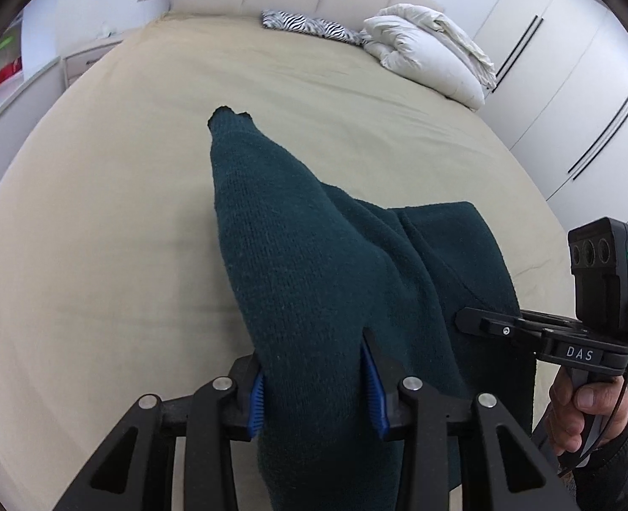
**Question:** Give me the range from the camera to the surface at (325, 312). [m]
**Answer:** Depth: 0.089 metres.

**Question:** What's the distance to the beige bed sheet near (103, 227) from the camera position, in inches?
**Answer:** About 7.7 inches from the camera.

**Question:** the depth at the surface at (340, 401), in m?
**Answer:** About 0.079 metres.

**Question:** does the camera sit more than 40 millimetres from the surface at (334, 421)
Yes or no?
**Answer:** yes

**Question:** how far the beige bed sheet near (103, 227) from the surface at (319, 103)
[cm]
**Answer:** Estimated: 44.8 centimetres.

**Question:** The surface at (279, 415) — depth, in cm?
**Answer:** The camera is 7.6 centimetres from the surface at (279, 415).

